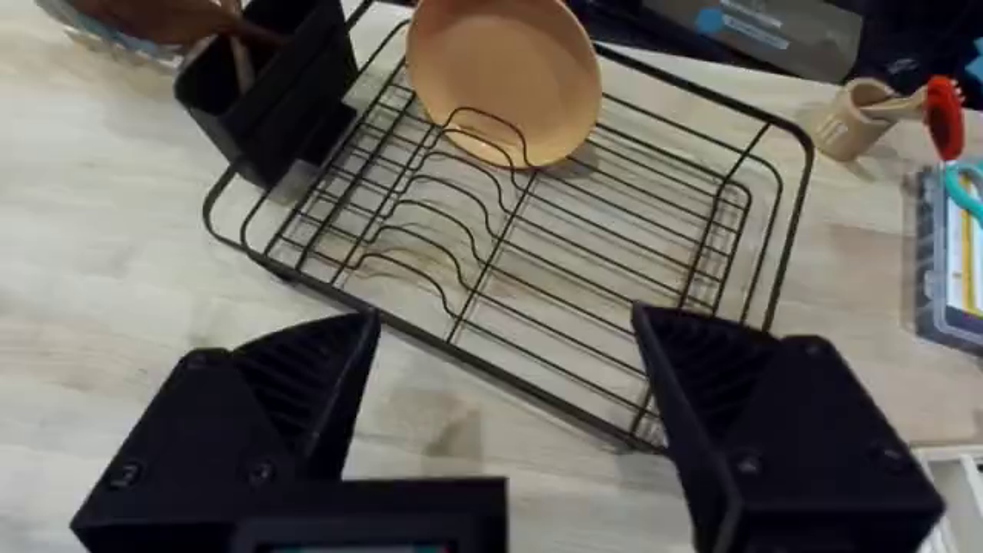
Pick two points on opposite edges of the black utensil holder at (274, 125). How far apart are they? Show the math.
True size ~ 10.2 cm
Edges: (246, 43), (337, 136)
Size in the image = sqrt((337 - 246)**2 + (136 - 43)**2) = 130 px
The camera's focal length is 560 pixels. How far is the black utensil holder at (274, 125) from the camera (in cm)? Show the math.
Distance from the camera = focal length * true size / size in the image = 560 * 10.2 / 130 = 43.9 cm
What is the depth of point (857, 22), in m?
1.758
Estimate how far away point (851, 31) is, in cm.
173.9
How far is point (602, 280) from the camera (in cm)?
49.8
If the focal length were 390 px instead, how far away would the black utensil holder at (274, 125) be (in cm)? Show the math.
Distance from the camera = focal length * true size / size in the image = 390 * 10.2 / 130 = 30.6 cm
